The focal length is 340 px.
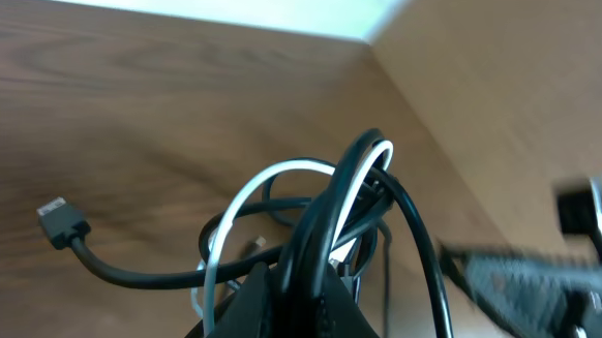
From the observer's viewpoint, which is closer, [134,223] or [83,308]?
[83,308]

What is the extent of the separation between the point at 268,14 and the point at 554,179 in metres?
0.700

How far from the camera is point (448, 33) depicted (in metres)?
0.801

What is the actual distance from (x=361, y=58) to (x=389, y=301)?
0.633 meters

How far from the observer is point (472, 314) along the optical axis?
1.868ft

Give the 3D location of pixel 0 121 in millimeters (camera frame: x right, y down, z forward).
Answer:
(-296, -47, 323)

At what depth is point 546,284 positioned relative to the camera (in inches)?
7.46

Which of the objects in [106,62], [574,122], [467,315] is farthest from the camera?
[574,122]

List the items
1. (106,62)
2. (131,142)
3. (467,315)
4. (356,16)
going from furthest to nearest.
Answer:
(356,16) → (467,315) → (106,62) → (131,142)

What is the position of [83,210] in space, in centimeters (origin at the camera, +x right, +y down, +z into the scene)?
(-21.3, 4.0, 32.4)

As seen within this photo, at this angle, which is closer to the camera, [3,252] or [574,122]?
[3,252]

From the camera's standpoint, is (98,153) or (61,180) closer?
(61,180)

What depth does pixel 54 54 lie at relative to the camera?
0.393 m

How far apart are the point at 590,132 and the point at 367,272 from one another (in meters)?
0.556

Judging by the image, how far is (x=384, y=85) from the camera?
0.881 meters

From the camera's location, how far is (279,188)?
0.484 metres

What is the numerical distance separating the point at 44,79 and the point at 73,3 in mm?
150

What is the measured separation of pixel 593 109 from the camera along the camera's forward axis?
0.656 meters

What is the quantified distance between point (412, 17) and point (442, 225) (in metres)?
0.534

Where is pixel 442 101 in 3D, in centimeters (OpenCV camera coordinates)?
(35.4, -16.9, 84.2)

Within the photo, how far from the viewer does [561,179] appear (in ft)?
2.332

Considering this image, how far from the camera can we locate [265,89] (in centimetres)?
58.6

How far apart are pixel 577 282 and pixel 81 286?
1.194ft
